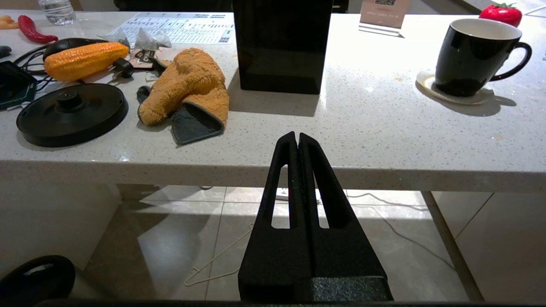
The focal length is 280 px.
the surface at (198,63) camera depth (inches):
15.7
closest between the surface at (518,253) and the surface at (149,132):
surface at (149,132)
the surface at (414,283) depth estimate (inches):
43.2
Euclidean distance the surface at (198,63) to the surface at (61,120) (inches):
7.8
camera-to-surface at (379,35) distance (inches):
25.6
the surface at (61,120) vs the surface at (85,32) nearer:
surface at (61,120)
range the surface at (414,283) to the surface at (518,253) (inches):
15.1
